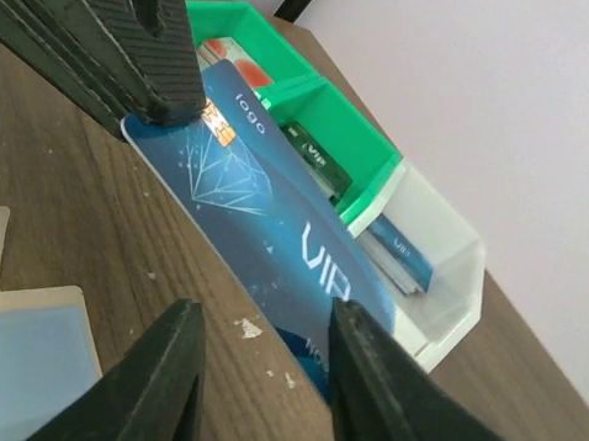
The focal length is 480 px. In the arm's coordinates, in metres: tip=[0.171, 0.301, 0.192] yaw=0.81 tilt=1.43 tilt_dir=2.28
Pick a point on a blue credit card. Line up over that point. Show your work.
Blue credit card: pixel (232, 170)
Where the gripper would land: (266, 328)
Error right in the picture: about -0.019 m
Error up in the picture: about 0.019 m
Picture right, in the arm's axes = (cos(yaw), sin(yaw)) = (cos(0.81), sin(0.81)) = (0.689, 0.724)
Picture up, in the arm's axes = (-sin(yaw), cos(yaw)) = (-0.724, 0.689)
Move = error right * picture right + error up * picture up = -0.019 * (0.689, 0.724) + 0.019 * (-0.724, 0.689) = (-0.027, -0.001) m
Target = tip + move = (0.171, 0.301) + (-0.027, -0.001) = (0.144, 0.300) m
Length of the move = sqrt((-0.027)^2 + (-0.001)^2) = 0.027 m
Already lined up (within 0.02 m)? 0.027 >= 0.02, so no
